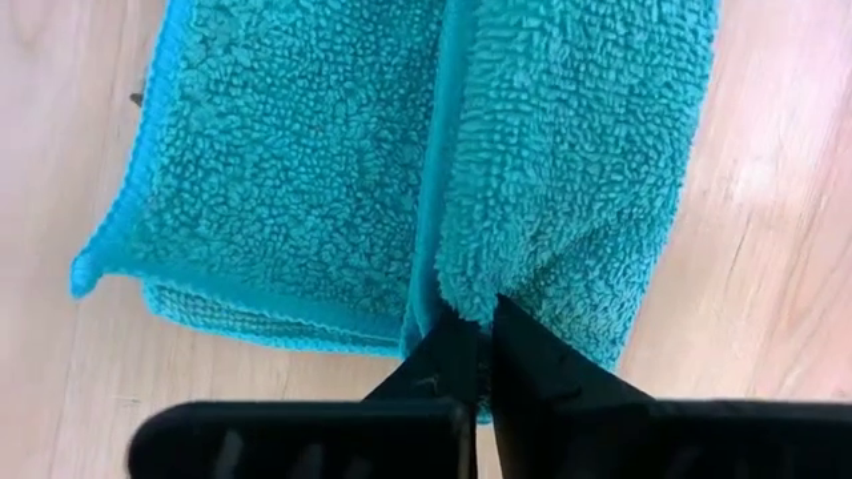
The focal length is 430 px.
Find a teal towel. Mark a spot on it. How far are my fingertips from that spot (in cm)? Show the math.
Where the fingertips would meet: pixel (469, 319), depth: about 11.0 cm
Teal towel: pixel (406, 155), depth: about 10.1 cm
Ahead = object depth - fingertip depth = 10.1 - 11.0 = -0.9 cm
Right of the fingertips: about -1.5 cm
Down from the fingertips: about -4.0 cm
Distance = sqrt(ahead^2 + right^2 + down^2) = sqrt((-0.9)^2 + (-1.5)^2 + (-4.0)^2) = 4.4 cm
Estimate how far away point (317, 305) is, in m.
0.100
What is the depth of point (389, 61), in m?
0.097
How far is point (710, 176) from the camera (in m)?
0.118
